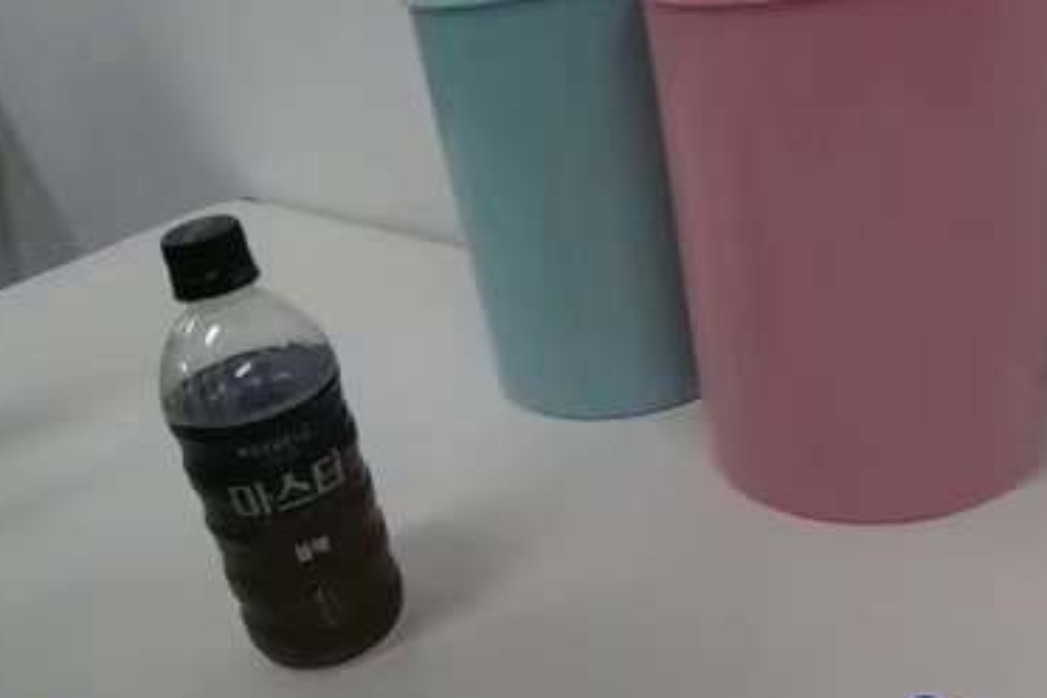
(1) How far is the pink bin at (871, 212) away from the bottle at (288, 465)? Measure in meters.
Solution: about 0.233 meters
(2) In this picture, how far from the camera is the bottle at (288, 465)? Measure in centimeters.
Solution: about 40.9 centimeters
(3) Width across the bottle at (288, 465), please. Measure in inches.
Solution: about 2.6 inches
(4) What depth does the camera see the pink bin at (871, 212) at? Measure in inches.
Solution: about 15.9 inches
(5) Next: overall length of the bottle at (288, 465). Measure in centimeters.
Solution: about 18.6 centimeters
